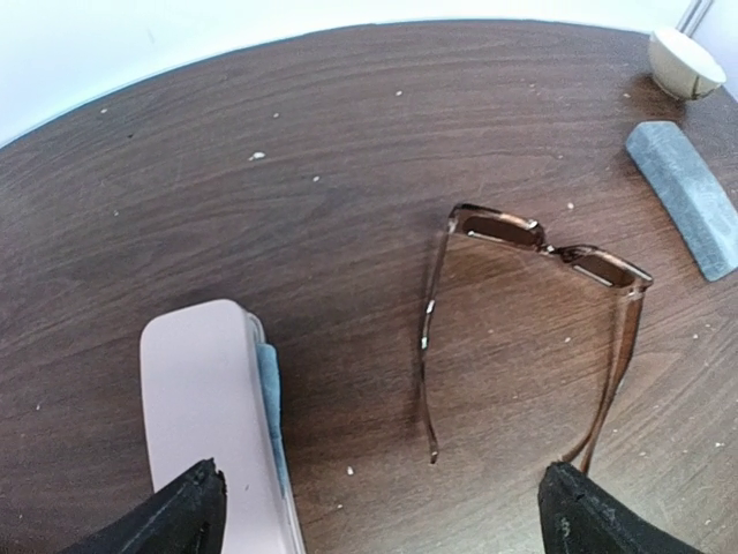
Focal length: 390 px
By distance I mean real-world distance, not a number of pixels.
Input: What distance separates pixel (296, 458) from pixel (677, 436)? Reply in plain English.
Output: It comes to 26.3 cm.
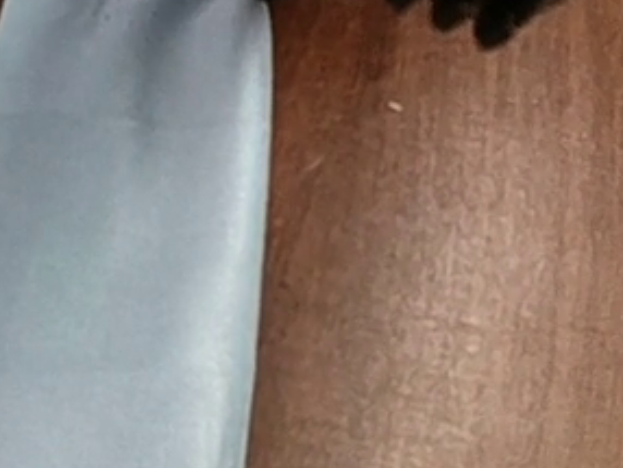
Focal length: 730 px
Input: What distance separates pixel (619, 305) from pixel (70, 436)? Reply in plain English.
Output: It comes to 12.9 cm.
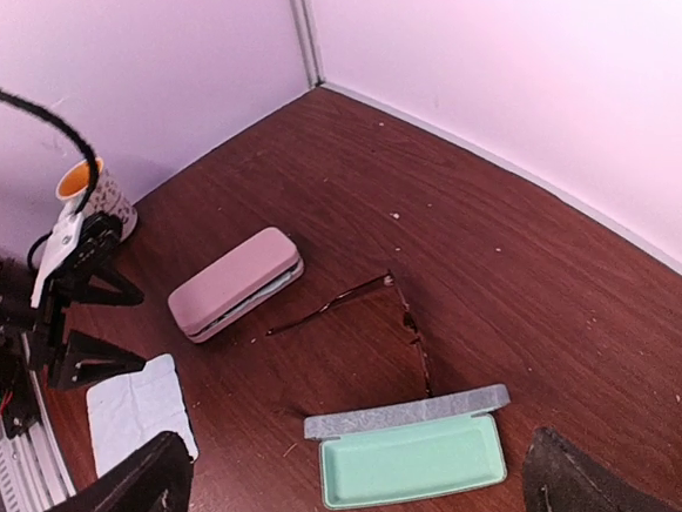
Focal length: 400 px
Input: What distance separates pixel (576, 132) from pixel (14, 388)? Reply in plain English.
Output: It comes to 83.5 cm.
